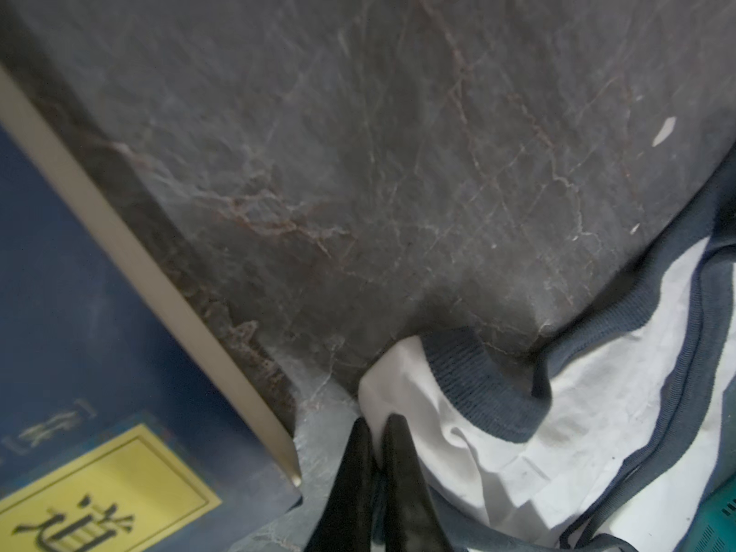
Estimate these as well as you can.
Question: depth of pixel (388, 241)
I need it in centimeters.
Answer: 8.4

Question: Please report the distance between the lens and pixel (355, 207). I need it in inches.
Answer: 3.0

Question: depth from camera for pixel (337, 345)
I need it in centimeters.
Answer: 9.3

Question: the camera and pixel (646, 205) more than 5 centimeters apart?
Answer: yes

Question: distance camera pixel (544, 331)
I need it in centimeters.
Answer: 12.4

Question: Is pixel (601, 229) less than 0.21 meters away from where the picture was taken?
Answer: yes

